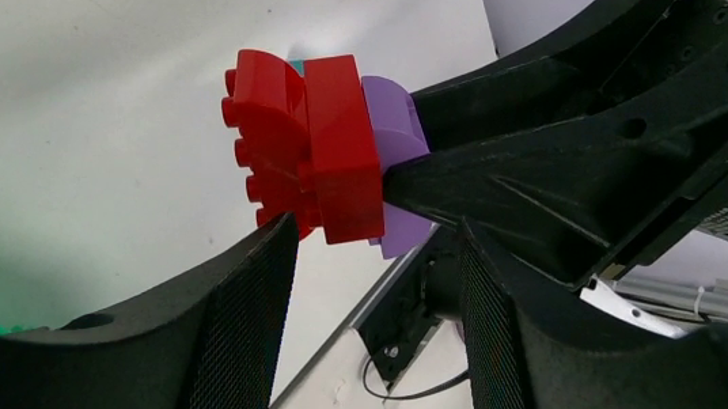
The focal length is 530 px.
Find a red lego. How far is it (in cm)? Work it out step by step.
Pixel: (307, 143)
Opposite edges: (237, 160), (371, 130)
Size in pixels = sqrt((371 - 237)^2 + (160 - 130)^2) = 137 px
True size: about 4.2 cm
Distance from the camera = focal length * true size / size in pixels = 530 * 4.2 / 137 = 16.2 cm
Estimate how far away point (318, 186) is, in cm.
15.3
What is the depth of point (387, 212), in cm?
18.2
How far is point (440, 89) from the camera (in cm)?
19.8
